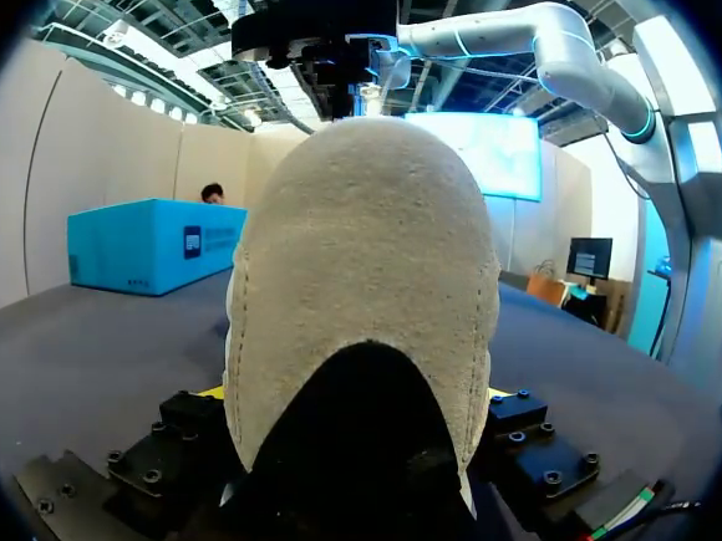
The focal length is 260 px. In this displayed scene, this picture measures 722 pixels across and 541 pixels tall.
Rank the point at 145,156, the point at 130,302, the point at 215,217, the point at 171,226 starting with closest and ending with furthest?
the point at 130,302 < the point at 171,226 < the point at 215,217 < the point at 145,156

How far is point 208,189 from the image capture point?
1890mm

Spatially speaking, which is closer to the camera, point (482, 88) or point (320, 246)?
point (320, 246)

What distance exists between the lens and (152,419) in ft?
0.300

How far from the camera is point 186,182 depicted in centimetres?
190.4

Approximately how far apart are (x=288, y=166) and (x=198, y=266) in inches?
17.43

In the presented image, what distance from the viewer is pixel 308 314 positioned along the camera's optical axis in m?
0.055

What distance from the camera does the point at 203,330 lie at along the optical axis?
22.0 cm

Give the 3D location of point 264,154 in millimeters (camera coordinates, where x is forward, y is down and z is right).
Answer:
(2377, -1189, -974)

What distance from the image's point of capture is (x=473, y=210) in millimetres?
62

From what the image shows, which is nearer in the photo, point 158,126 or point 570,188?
point 158,126

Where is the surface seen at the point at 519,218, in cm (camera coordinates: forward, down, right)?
(188.1, -44.5, 132.0)

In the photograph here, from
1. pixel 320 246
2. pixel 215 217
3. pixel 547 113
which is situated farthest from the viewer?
pixel 547 113

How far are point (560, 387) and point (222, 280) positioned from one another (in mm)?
502

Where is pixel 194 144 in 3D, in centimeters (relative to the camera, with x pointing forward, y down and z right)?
(187.7, -118.2, -152.1)

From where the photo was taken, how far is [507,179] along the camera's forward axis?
1574 millimetres

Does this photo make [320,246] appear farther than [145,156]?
No

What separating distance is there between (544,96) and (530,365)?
4654 mm

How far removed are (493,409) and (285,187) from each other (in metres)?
0.088

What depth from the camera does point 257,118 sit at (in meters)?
4.673

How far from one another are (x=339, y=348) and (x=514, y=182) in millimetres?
1957

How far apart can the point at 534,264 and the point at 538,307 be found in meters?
2.035

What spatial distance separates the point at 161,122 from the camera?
146.5cm
